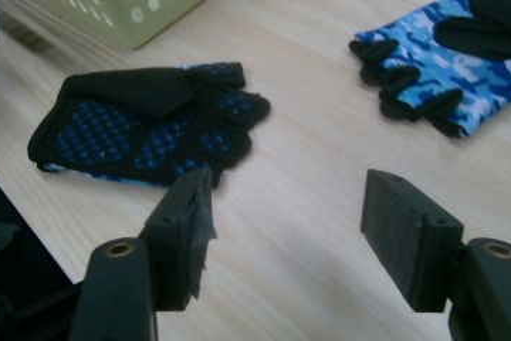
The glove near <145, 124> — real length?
4.8 inches

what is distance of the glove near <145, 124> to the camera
6.8 inches

